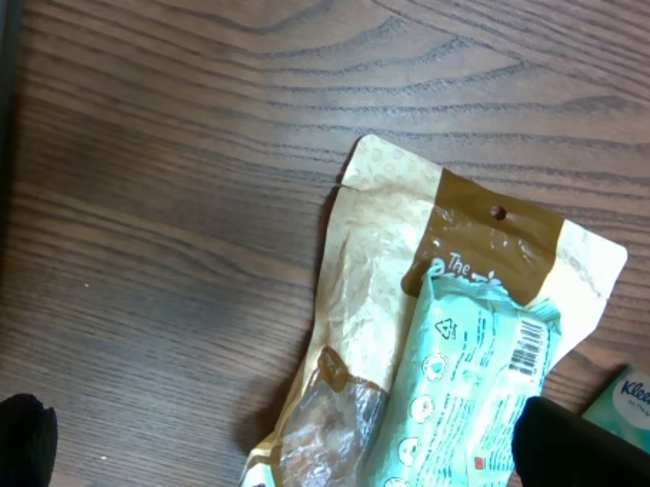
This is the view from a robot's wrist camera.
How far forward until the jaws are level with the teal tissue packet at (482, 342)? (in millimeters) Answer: 97 millimeters.
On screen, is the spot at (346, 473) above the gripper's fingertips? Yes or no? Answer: No.
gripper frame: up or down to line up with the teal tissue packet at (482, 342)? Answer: You'd move down.
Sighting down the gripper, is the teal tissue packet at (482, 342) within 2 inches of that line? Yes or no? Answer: No.
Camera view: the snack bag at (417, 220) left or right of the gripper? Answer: For the snack bag at (417, 220), it's right.
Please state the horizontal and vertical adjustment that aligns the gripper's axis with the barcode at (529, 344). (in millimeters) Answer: The gripper should go 121 millimeters right and 58 millimeters down.
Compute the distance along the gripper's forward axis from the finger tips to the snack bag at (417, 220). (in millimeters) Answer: That'd be 129 millimeters.
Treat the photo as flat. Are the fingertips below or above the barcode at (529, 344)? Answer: The fingertips appear below the barcode at (529, 344) in the photo.
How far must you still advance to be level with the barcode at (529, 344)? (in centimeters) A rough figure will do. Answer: 10 centimeters from the fingertips.
